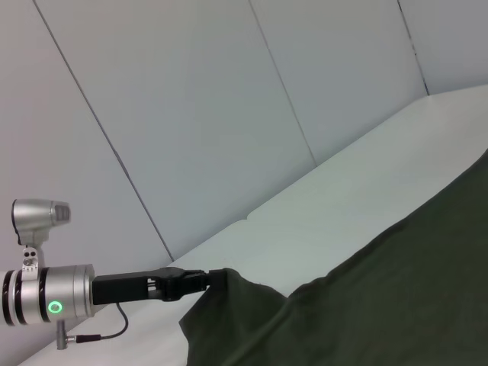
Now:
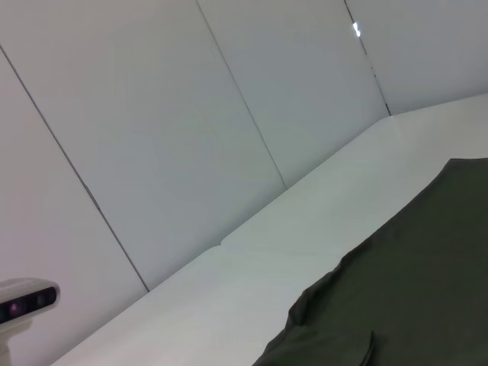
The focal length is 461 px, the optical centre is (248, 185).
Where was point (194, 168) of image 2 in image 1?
[224, 140]
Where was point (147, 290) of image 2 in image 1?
[172, 260]
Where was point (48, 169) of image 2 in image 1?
[79, 134]
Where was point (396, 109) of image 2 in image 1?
[435, 88]
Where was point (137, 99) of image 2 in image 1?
[170, 67]
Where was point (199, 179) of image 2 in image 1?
[228, 152]
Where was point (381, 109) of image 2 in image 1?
[419, 87]
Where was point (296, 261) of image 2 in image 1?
[325, 238]
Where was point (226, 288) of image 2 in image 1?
[252, 262]
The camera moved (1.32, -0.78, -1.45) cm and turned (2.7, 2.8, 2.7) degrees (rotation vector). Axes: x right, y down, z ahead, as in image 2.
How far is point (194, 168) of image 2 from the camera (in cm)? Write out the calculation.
Same point in image 1: (224, 140)
Lens distortion: small
Without the rotation = (224, 140) rotated by (-2.7, -2.8, -2.7) degrees = (200, 163)
Disparity in x = 200 − 194 = 6 px, too small to triangulate
Depth by eye ≈ 94.4 cm
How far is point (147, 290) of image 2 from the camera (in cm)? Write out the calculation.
Same point in image 1: (172, 260)
Lens distortion: small
Without the rotation = (172, 260) rotated by (-2.7, -2.8, -2.7) degrees = (152, 287)
Disparity in x = 152 − 147 = 5 px, too small to triangulate
Depth by eye ≈ 87.2 cm
